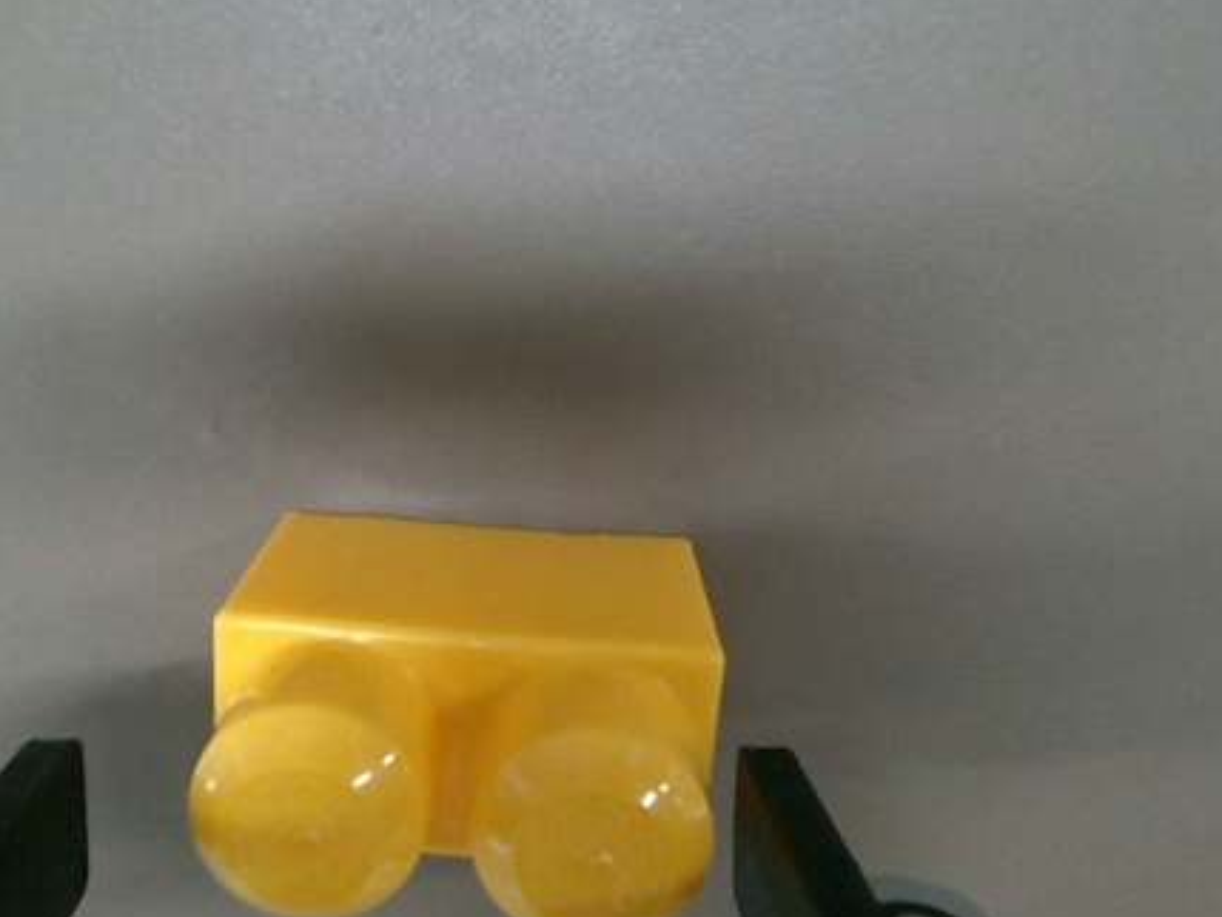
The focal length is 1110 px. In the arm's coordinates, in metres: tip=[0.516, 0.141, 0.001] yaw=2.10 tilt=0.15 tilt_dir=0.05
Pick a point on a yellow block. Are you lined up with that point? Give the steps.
Yellow block: at (491, 696)
Going straight down, the gripper lands at: (422, 737)
Gap right in the picture ≈ 0.014 m
Gap up in the picture ≈ 0.029 m
Picture right, in the arm's axes = (cos(yaw), sin(yaw)) = (cos(2.10), sin(2.10)) = (-0.505, 0.863)
Picture up, in the arm's axes = (-sin(yaw), cos(yaw)) = (-0.863, -0.505)
Move = gap right * picture right + gap up * picture up = 0.014 * (-0.505, 0.863) + 0.029 * (-0.863, -0.505) = (-0.032, -0.003) m
Target = tip + move = (0.516, 0.141) + (-0.032, -0.003) = (0.484, 0.138) m
Distance to move = sqrt((-0.032)^2 + (-0.003)^2) = 0.032 m
Lined up (within 0.02 m)? 0.032 >= 0.02, so no
